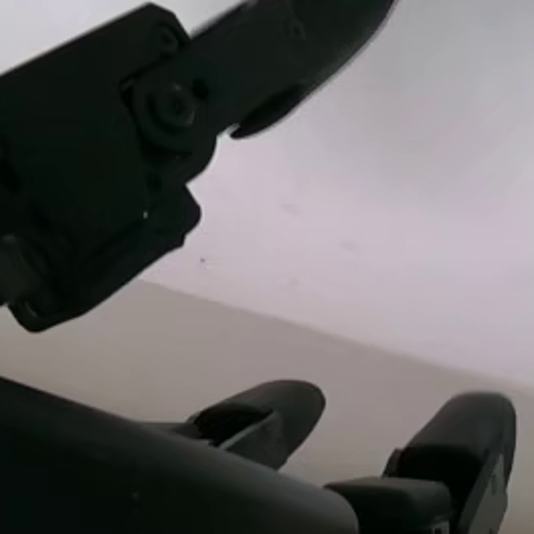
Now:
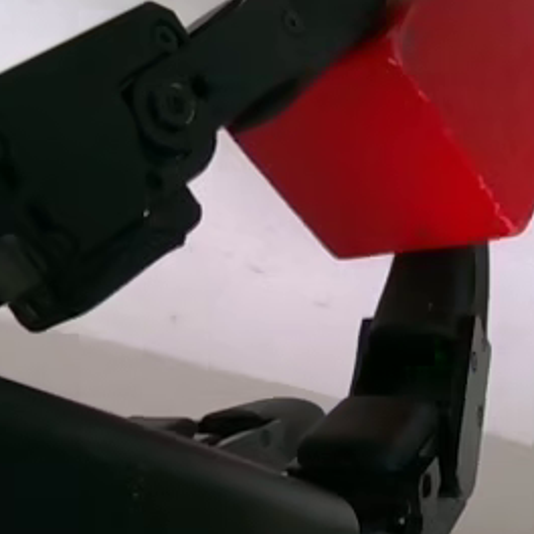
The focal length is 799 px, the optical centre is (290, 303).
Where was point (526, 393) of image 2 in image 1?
out of view
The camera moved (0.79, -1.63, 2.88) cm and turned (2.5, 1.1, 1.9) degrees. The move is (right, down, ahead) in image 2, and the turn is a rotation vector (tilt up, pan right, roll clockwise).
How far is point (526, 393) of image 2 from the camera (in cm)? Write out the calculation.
Same point in image 1: out of view, so can't triangulate
Depth by eye ≈ 56.6 cm
